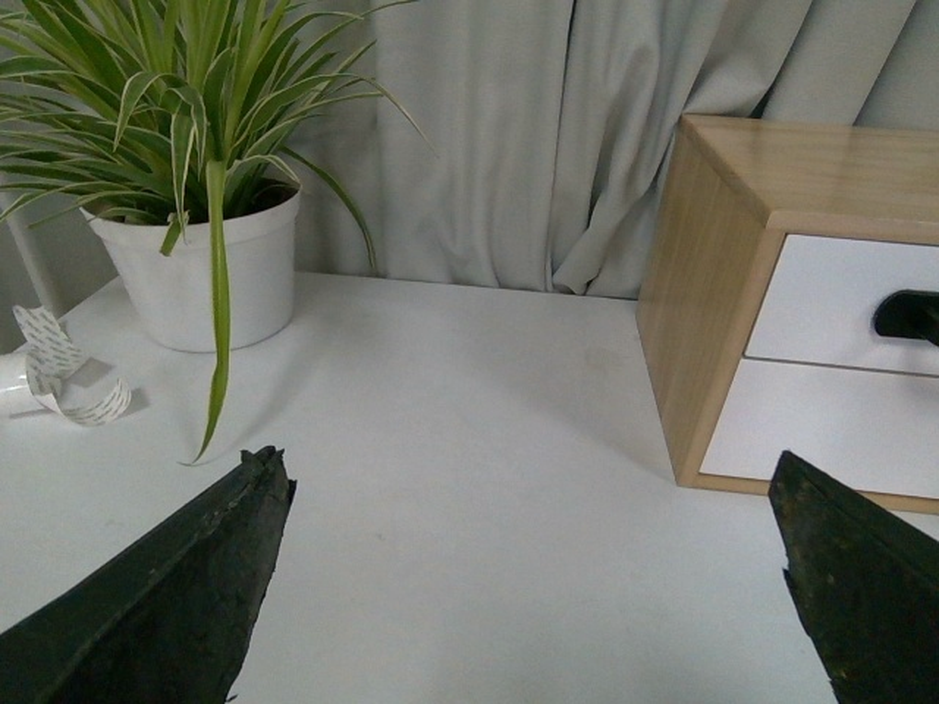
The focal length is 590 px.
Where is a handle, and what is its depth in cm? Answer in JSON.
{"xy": [910, 316], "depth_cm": 31.8}
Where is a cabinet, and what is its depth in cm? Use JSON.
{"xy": [719, 279], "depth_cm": 36.9}
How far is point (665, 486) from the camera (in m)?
0.417
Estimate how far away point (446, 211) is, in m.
0.618
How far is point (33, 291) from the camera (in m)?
0.580
